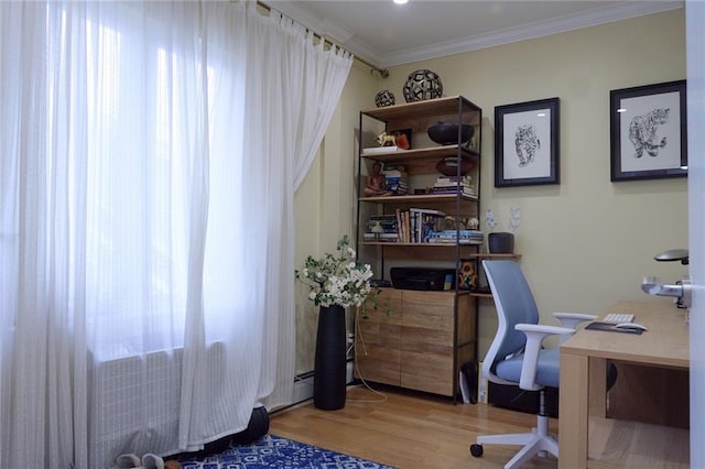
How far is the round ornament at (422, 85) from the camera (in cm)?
383.6
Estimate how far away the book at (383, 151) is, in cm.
389.6
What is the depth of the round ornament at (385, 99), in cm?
403.5
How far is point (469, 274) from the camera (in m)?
3.746
